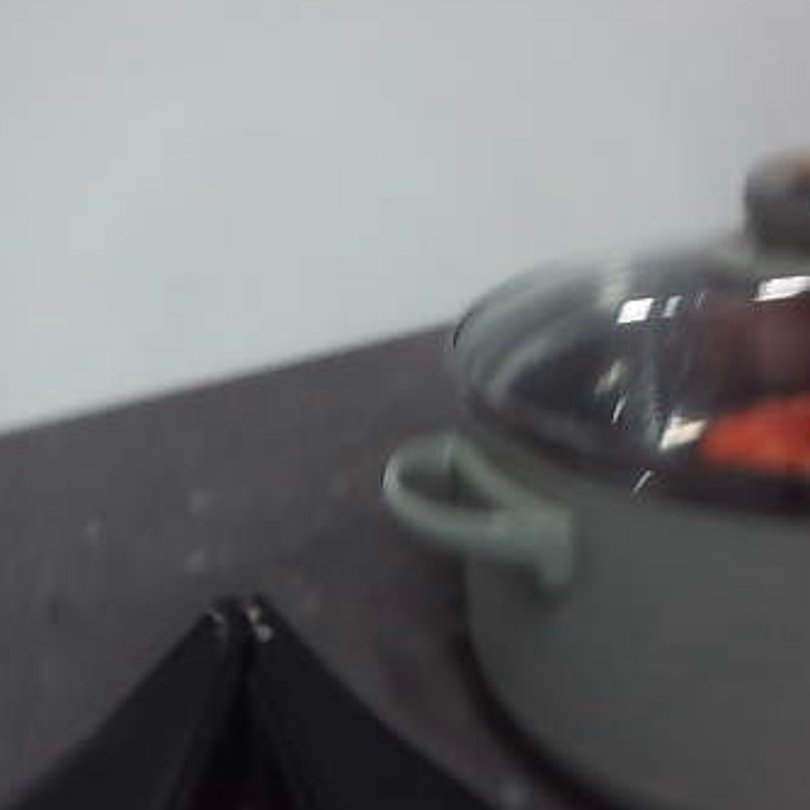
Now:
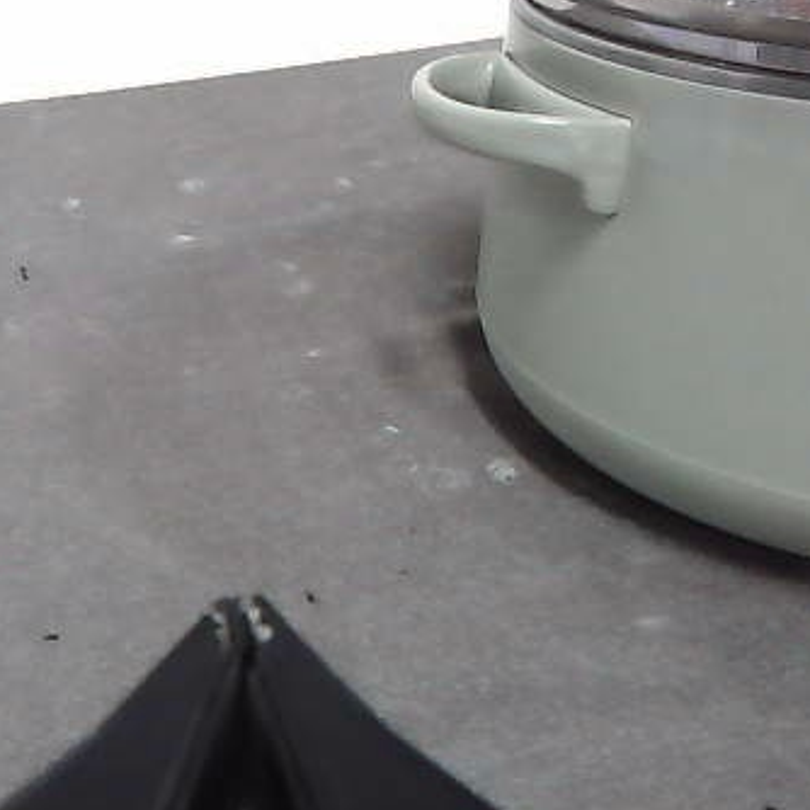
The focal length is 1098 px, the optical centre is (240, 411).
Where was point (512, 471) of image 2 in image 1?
[522, 795]
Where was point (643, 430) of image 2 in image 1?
[629, 771]
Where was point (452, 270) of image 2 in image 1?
[446, 576]
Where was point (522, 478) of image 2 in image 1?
[531, 801]
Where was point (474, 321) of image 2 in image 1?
[471, 632]
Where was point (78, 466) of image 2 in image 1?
out of view
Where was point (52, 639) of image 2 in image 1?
out of view
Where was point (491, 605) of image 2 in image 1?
out of view
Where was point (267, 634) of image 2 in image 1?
on the gripper
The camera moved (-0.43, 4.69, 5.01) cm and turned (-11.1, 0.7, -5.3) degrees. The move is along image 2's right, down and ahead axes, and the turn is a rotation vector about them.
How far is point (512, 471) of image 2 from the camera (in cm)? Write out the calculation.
Same point in image 1: (522, 795)
Lens distortion: small
Without the rotation = (522, 795) rotated by (11.1, -0.7, 5.3) degrees = (469, 590)
Parallax in y = 590 - 471 = 119 px
Pixels from centre = 590 - 411 = 179 px
Depth = (focal length × move down - pixels from centre × move ahead) / parallax = (1098 × 4.69 - 179 × 5.01) / 119 = (5149.62 - 896.79) / 119 = 4252.83 / 119 = 35.7 cm
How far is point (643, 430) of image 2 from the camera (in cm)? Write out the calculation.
Same point in image 1: (629, 771)
Lens distortion: small
Without the rotation = (629, 771) rotated by (11.1, -0.7, 5.3) degrees = (573, 578)
Parallax in y = 578 - 430 = 148 px
Pixels from centre = 578 - 411 = 167 px
Depth = (focal length × move down - pixels from centre × move ahead) / parallax = (1098 × 4.69 - 167 × 5.01) / 148 = (5149.62 - 836.67) / 148 = 4312.95 / 148 = 29.1 cm
